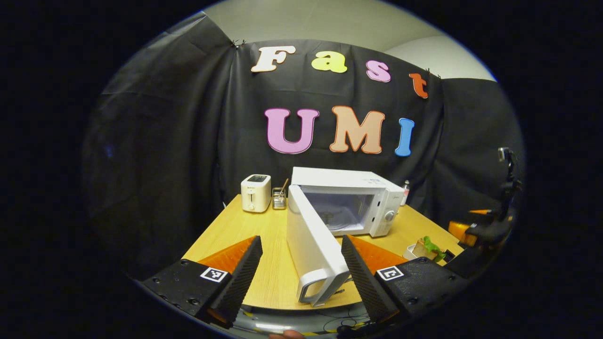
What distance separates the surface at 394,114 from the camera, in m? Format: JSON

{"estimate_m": 0.778}

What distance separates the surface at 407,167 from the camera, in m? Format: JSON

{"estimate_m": 0.853}

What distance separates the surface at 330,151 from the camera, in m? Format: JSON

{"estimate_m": 0.840}

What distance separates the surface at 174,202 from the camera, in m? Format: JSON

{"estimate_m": 0.466}

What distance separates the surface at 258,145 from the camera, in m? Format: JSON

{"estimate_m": 0.831}

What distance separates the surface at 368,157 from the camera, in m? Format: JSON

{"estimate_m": 0.853}

